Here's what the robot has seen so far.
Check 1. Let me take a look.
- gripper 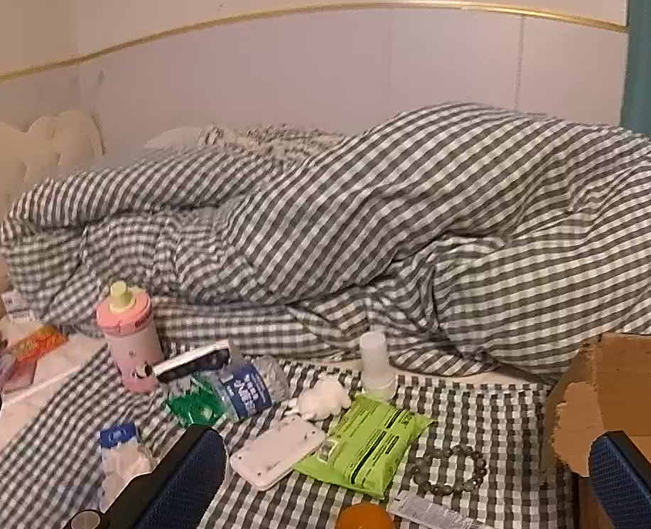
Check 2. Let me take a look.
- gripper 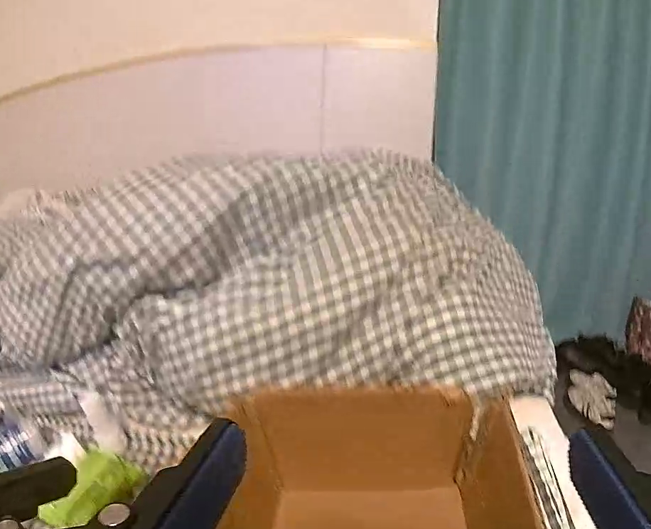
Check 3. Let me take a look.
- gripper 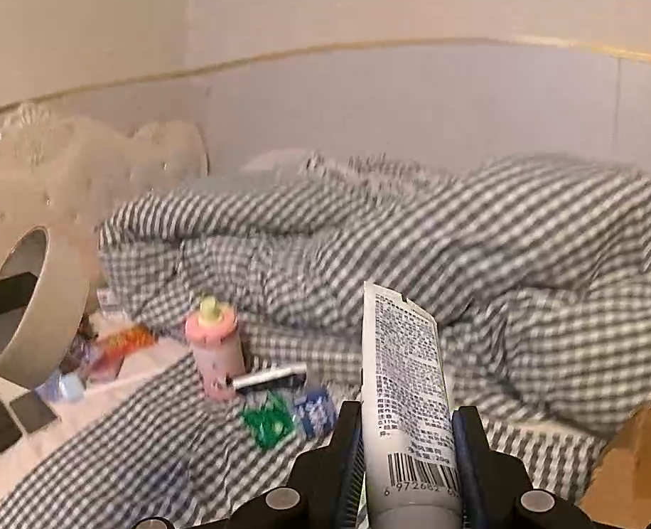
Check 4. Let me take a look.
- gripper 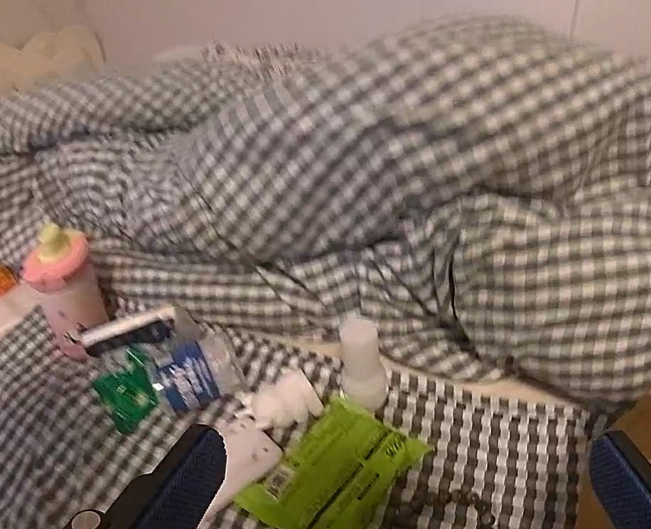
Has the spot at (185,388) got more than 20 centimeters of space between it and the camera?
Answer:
Yes.
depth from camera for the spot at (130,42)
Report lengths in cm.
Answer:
139.2
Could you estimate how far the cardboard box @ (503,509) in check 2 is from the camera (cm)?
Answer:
30.1
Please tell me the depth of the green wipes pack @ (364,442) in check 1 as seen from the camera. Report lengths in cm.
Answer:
44.7
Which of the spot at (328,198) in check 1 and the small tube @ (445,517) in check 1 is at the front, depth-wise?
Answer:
small tube @ (445,517) in check 1
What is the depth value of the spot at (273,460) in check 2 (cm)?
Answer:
44.3
